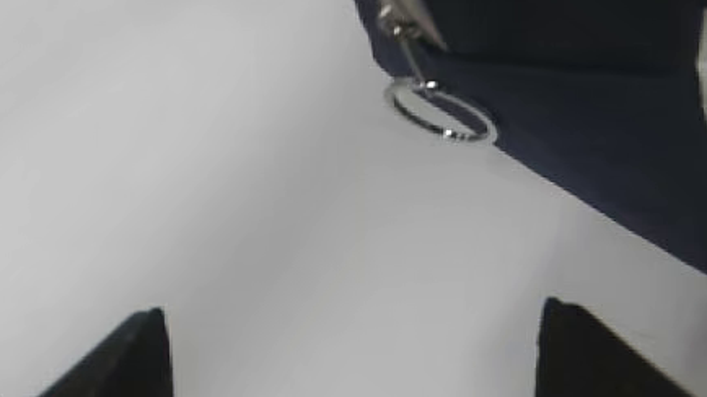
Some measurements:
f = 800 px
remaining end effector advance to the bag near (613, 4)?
36 millimeters ahead.
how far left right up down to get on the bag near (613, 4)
45 millimeters right and 46 millimeters up should do it.
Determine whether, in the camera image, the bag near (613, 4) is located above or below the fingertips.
The bag near (613, 4) appears above the fingertips in the camera image.
